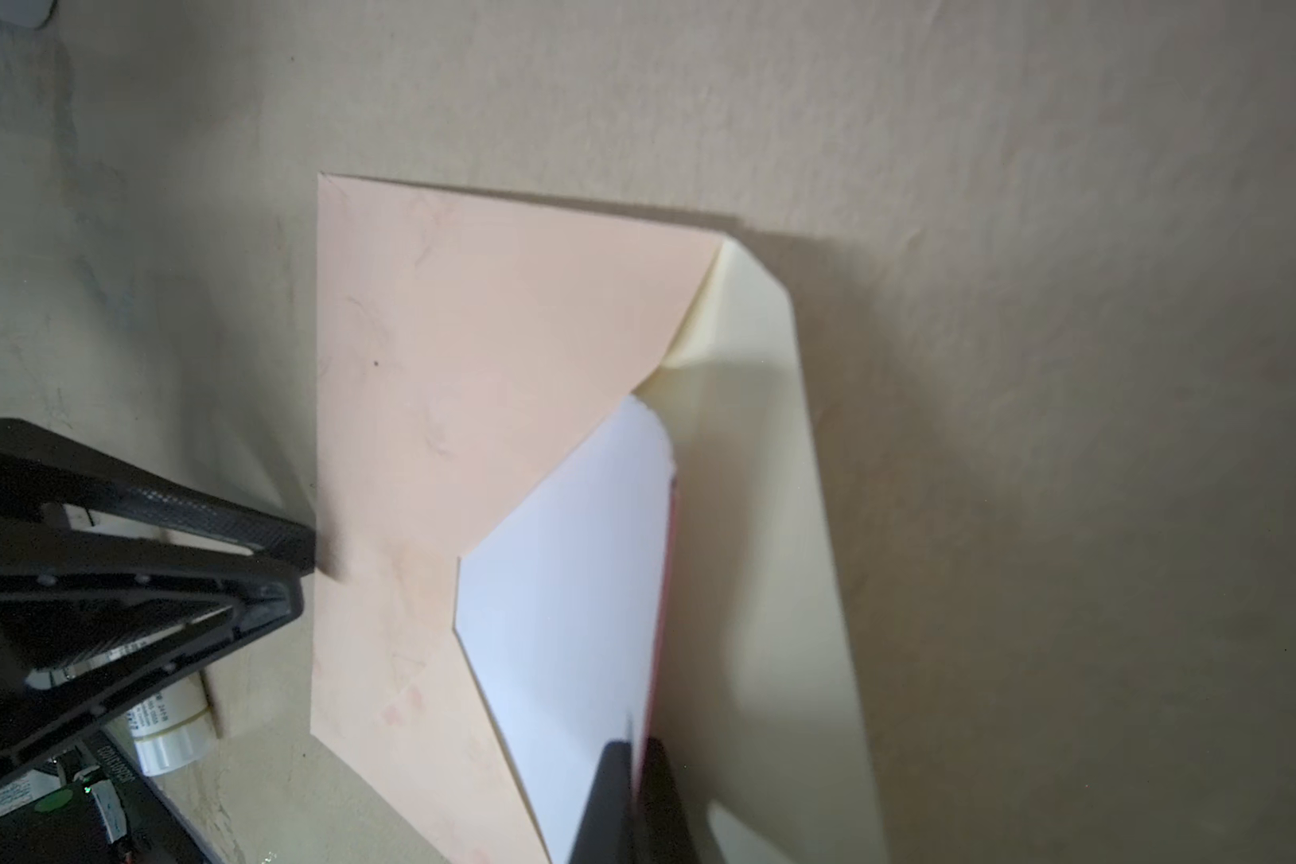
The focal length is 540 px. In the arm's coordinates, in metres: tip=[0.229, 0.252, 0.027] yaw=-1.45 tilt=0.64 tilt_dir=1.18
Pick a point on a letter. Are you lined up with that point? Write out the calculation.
Letter: pixel (570, 595)
Spot straight below the gripper: (660, 737)
Offset right in the image ≈ -0.017 m
Offset up in the image ≈ 0.025 m
Image right, in the arm's axes = (cos(yaw), sin(yaw)) = (cos(-1.45), sin(-1.45)) = (0.121, -0.993)
Image up, in the arm's axes = (-sin(yaw), cos(yaw)) = (0.993, 0.121)
Move = offset right × image right + offset up × image up = -0.017 × (0.121, -0.993) + 0.025 × (0.993, 0.121) = (0.023, 0.020) m
Goal = tip + move = (0.229, 0.252) + (0.023, 0.020) = (0.252, 0.272) m
Length of the move = √(0.023² + 0.020²) = 0.030 m
Lined up (within 0.02 m)? 0.030 ≥ 0.02, so no
